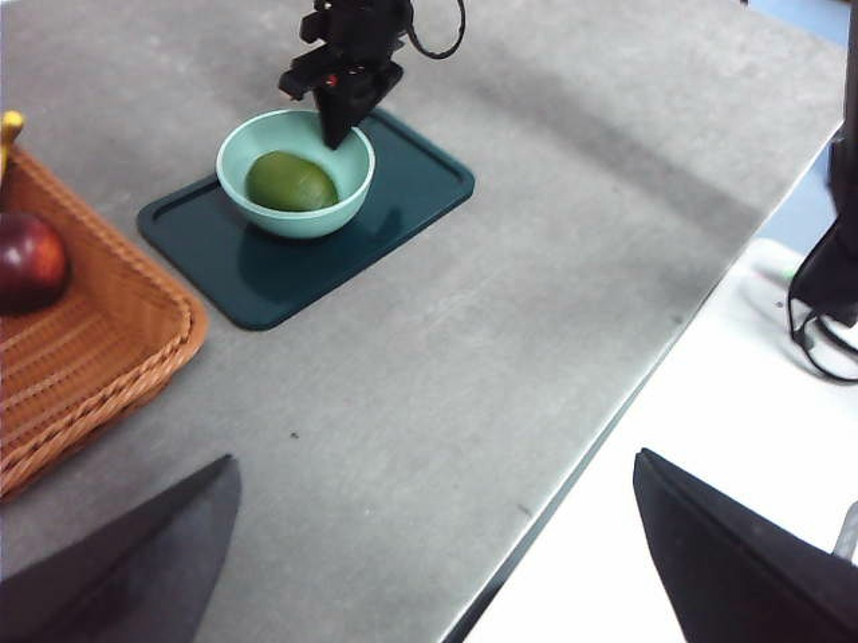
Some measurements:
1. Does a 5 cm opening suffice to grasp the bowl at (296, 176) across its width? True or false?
False.
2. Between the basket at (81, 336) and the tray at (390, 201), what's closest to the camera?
The basket.
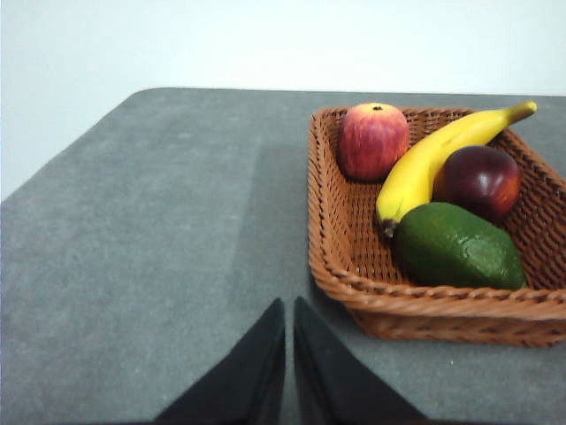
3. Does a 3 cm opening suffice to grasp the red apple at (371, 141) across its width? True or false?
False.
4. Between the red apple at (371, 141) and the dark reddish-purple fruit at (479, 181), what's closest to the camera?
The dark reddish-purple fruit.
